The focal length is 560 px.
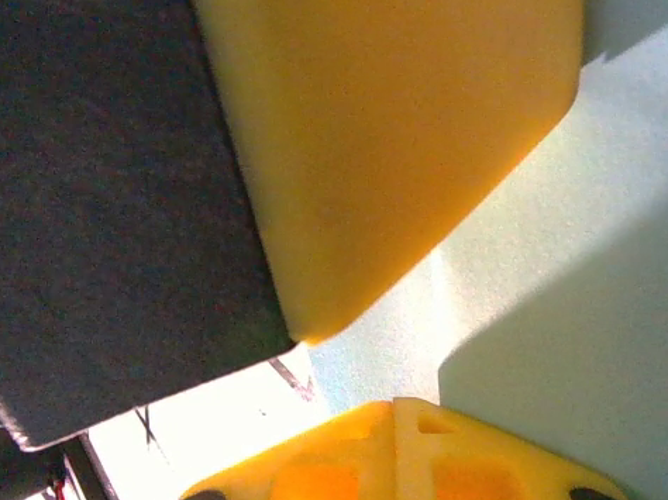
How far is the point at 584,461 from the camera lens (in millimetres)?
70

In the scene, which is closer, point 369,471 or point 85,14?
point 85,14

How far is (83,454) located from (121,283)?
378mm

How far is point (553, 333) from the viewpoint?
7.0 cm

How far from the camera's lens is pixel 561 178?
6.4cm

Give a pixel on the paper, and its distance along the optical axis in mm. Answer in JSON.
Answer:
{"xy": [663, 234], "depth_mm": 56}

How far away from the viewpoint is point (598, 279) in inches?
2.47

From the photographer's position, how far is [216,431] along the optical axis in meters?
0.176

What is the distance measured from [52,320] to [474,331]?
5.5 cm

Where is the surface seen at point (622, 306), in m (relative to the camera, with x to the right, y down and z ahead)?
(0.033, 0.006, 0.061)

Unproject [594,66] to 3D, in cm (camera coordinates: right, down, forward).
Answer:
(2.8, -2.0, 5.7)

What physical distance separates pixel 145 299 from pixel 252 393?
10.7cm

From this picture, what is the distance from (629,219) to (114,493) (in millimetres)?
342

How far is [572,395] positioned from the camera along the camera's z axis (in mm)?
69

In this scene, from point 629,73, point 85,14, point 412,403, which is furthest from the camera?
point 412,403

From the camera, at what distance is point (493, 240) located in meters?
0.074

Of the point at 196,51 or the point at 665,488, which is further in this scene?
the point at 665,488

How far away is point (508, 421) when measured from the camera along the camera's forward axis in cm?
7.9
